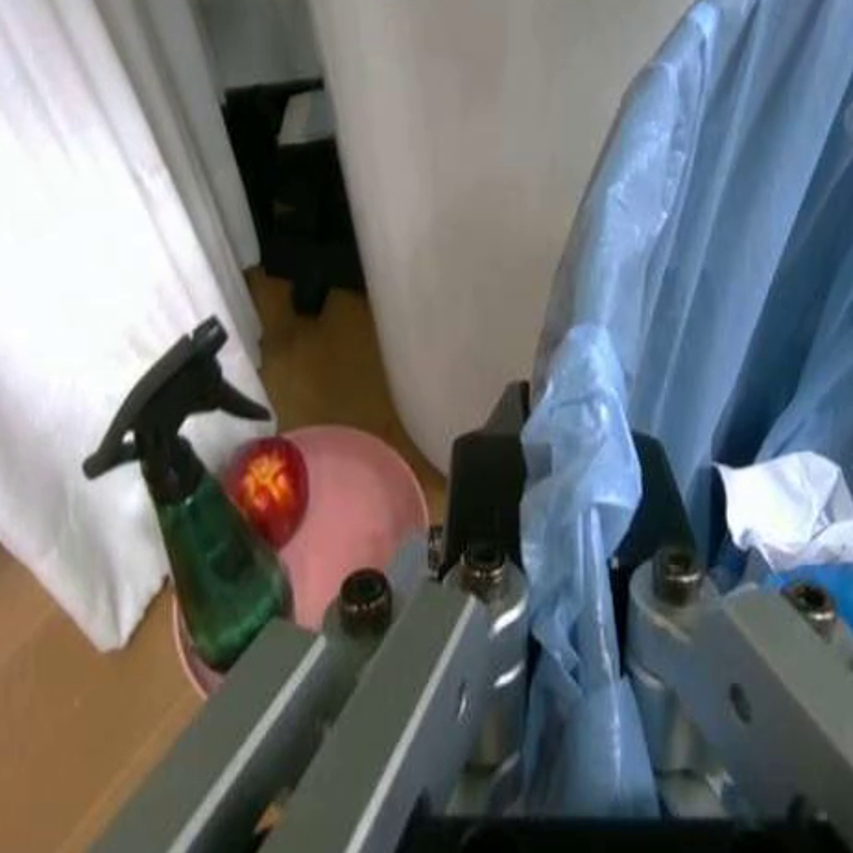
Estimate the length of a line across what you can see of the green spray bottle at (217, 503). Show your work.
Real size ~ 18.8 cm
Edge pixels: (140, 379), (288, 615)
Size in pixels = sqrt((288 - 140)**2 + (615 - 379)**2) = 279 px
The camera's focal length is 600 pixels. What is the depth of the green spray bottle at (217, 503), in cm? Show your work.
Depth = focal length * real size / size in pixels = 600 * 18.8 / 279 = 40.4 cm
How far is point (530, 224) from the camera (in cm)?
35.3
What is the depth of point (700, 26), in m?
0.127
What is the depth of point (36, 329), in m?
0.362
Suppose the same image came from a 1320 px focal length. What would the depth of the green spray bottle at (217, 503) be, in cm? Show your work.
Depth = focal length * real size / size in pixels = 1320 * 18.8 / 279 = 88.9 cm
